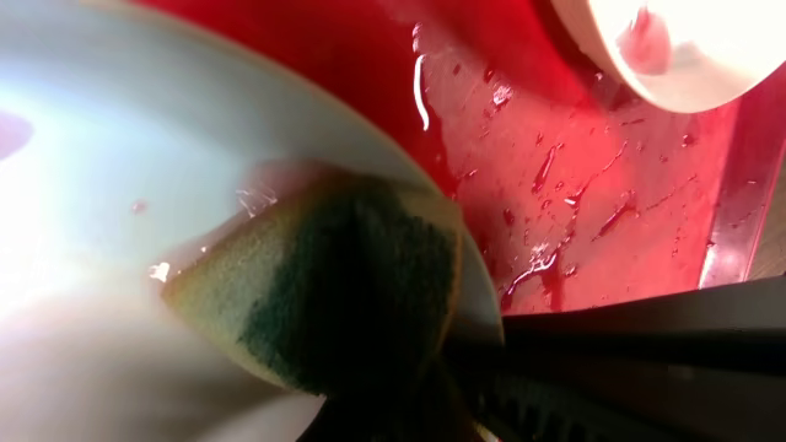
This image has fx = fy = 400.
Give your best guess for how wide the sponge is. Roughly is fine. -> 47 mm
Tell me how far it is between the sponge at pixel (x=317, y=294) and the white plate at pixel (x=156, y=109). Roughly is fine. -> 40 mm
